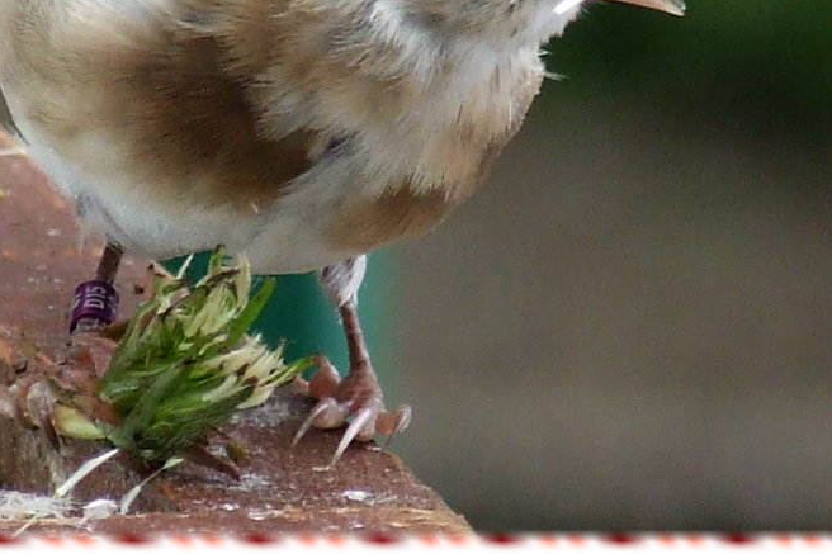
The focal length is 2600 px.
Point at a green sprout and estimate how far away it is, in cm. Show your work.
Location: (190, 363)
Opposite edges: (117, 446), (264, 279)
Size in pixels = √((264 − 117)² + (446 − 279)²) = 222 px
Physical size ≈ 2.6 cm
Distance from the camera = focal length × physical size ÷ size in pixels = 2600 × 2.6 ÷ 222 = 30.5 cm
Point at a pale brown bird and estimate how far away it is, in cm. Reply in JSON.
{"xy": [301, 25], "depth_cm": 30.4}
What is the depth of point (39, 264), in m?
0.342
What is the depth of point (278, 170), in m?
0.308
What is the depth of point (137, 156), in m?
0.311
